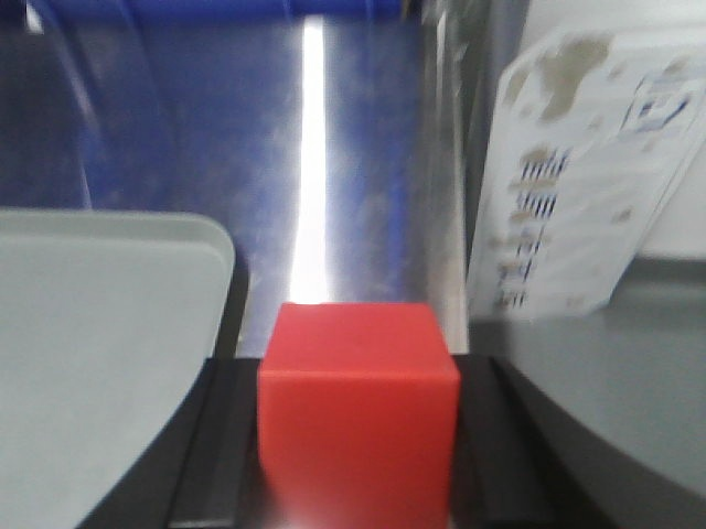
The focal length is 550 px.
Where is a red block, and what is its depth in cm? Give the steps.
Position in the image: (359, 396)
Endpoints: (258, 416), (456, 416)
Span in pixels = 456 - 258 = 198 px
Physical span ≈ 3.0 cm
Depth = focal length × physical span / span in pixels = 550 × 3.0 / 198 = 8.3 cm
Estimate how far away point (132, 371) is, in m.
0.270
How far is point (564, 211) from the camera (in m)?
0.862
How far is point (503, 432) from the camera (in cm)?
8.5
